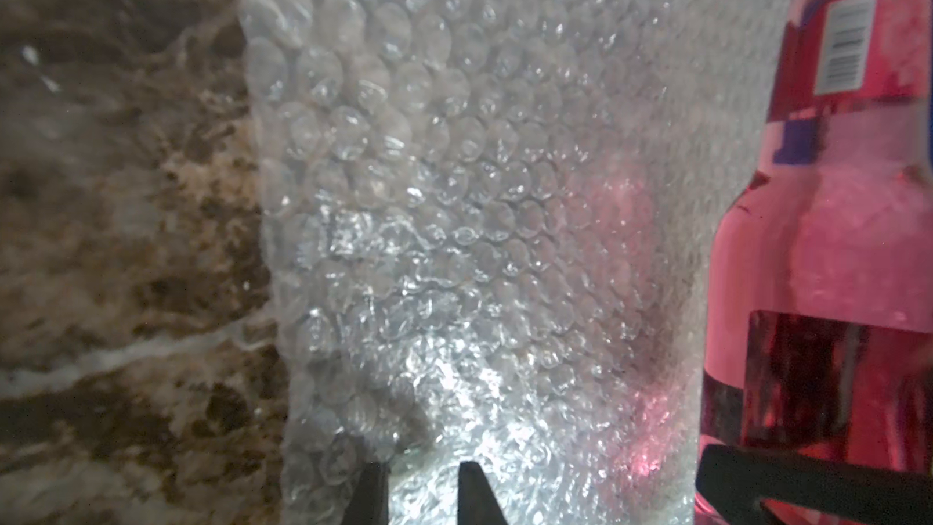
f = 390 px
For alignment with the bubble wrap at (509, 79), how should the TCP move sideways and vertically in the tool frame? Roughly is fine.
Right: 2 cm; up: 8 cm
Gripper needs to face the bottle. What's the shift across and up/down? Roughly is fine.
Right: 10 cm; up: 3 cm
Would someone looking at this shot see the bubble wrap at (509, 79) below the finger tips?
No
